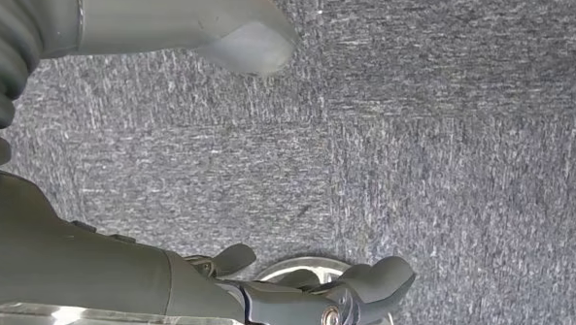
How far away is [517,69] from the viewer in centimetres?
64.7

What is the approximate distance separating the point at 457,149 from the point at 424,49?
0.586ft

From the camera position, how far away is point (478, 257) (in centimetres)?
76.6

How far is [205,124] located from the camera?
2.480 ft

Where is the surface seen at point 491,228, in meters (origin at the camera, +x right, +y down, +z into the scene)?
(0.369, 0.120, 0.743)

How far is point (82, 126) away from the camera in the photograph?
2.604 feet

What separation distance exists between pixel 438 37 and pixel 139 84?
511 millimetres

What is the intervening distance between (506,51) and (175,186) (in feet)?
2.037

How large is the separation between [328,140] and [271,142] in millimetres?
102

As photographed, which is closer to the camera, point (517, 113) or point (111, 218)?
point (517, 113)

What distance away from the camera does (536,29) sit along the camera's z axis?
62.4 centimetres

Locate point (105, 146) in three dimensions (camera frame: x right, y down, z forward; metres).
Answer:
(-0.346, -0.031, 0.801)

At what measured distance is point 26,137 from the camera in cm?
81.9

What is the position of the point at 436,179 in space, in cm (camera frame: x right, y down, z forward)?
(26.1, 3.1, 72.7)

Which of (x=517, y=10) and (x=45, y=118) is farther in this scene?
(x=45, y=118)

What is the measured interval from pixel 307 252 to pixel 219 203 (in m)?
0.197

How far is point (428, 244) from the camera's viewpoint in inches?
30.42

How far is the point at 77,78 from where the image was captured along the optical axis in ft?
2.497

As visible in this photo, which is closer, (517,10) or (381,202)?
(517,10)

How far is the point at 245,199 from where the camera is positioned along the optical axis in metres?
0.796

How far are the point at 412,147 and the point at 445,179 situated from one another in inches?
3.30
